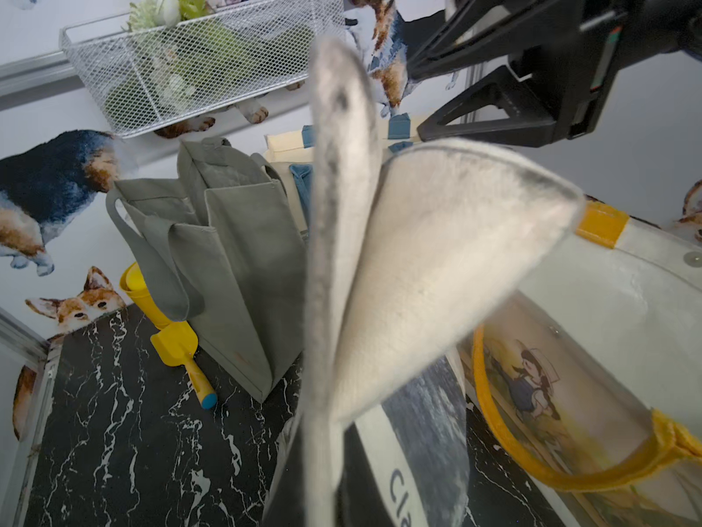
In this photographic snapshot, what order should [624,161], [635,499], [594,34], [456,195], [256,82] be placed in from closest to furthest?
1. [456,195]
2. [594,34]
3. [635,499]
4. [256,82]
5. [624,161]

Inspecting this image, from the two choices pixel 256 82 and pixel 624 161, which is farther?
pixel 624 161

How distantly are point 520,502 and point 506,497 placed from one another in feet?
0.045

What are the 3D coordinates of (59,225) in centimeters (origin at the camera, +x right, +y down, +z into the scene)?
(-52.7, -6.3, 48.7)

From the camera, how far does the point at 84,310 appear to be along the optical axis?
23.18 inches

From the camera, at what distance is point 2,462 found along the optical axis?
444 millimetres

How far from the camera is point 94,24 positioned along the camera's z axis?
15.48 inches

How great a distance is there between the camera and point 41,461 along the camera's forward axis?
1.377 ft

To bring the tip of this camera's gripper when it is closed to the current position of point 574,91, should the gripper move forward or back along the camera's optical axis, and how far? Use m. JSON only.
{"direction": "forward", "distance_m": 0.067}

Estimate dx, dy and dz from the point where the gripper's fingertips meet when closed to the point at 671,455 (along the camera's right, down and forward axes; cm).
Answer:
(20.3, 6.1, 10.3)

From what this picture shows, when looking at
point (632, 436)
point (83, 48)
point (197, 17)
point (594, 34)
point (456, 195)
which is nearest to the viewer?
point (456, 195)

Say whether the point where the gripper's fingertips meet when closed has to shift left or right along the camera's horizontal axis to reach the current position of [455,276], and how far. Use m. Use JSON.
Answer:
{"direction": "right", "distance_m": 0.032}

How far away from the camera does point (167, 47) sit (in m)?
0.362

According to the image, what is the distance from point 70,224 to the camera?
49.6cm

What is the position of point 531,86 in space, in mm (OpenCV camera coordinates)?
(112, -104, 191)

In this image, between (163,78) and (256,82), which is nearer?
(163,78)

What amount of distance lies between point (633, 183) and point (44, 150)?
108.5 centimetres

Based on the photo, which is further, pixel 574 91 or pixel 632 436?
pixel 632 436

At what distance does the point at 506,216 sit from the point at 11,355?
33.31 inches

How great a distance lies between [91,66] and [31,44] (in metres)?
0.148

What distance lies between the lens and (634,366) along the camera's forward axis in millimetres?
343

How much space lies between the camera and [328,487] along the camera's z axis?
6.6 centimetres

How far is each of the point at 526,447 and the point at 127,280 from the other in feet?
2.114

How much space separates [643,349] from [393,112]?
65.2 centimetres

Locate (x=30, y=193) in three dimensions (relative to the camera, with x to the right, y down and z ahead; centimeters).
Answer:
(-53.0, -10.9, 44.2)

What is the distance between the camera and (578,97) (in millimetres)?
166

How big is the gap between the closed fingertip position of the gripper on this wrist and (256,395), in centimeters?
41.4
